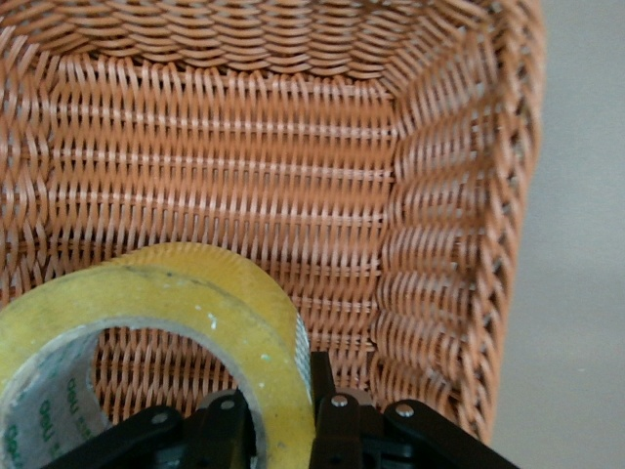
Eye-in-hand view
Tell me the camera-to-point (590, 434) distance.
0.21 m
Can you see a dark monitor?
No
